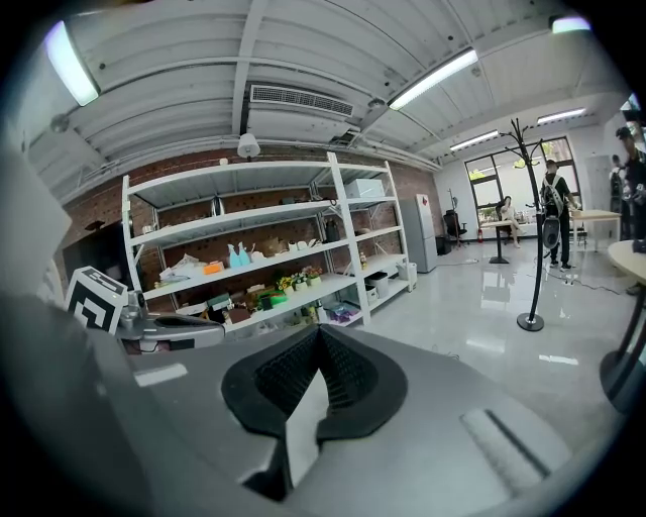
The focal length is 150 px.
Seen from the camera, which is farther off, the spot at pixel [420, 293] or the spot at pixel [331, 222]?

spot at pixel [420, 293]

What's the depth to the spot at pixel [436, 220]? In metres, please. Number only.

3.95

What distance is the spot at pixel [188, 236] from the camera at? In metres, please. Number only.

1.12

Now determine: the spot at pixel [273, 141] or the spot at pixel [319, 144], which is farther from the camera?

spot at pixel [319, 144]

